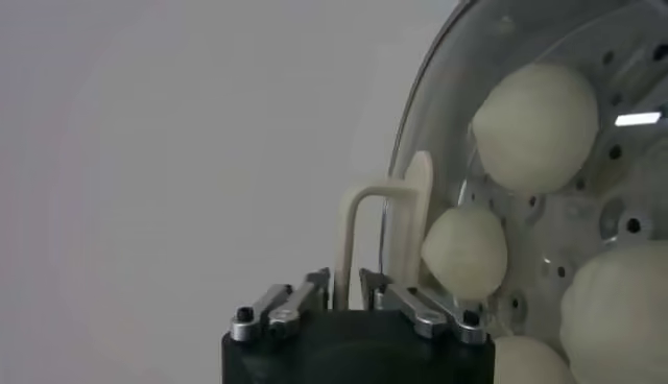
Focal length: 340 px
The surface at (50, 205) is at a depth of 469 mm.
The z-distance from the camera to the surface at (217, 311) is 511 mm.
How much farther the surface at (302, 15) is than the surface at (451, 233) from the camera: 240 mm.
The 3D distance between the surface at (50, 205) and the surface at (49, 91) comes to 153 mm.
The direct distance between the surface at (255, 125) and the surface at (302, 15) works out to 166 mm.
